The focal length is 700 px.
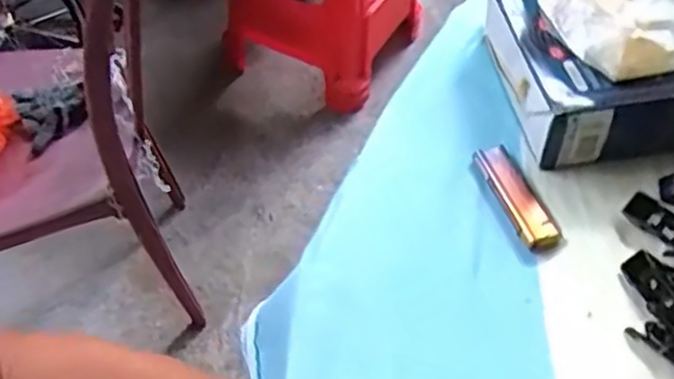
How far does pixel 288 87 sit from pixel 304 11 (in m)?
0.19

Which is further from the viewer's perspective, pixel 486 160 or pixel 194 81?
pixel 194 81

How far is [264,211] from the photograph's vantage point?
1533mm

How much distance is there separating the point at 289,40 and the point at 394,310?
54.18 inches

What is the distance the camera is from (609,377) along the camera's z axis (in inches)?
15.08

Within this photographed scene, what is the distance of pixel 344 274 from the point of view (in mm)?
432

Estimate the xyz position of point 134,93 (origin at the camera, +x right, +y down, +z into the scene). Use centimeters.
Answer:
(-30.7, -14.5, 106.0)

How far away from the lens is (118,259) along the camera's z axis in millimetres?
1415

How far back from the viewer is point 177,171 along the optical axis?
1.81 m

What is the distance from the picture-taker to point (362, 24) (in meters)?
1.63

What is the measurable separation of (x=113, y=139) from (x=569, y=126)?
63.9 cm

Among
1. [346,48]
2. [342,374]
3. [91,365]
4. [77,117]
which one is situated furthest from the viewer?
[346,48]

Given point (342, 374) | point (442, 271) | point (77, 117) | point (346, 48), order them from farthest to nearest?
point (346, 48), point (77, 117), point (442, 271), point (342, 374)

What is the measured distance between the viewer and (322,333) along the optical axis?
0.41m

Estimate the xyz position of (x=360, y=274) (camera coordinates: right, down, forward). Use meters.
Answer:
(0.015, 0.053, 0.432)

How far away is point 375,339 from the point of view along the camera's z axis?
40.6 cm

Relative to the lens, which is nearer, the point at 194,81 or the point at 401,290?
the point at 401,290

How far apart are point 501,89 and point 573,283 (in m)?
0.16

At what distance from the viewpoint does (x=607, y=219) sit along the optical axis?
0.45 metres

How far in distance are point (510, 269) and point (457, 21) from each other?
23.6 centimetres

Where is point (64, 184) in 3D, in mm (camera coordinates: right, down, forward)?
(-392, -7, 999)

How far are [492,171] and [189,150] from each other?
1.43 meters

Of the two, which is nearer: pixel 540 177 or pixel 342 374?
pixel 342 374
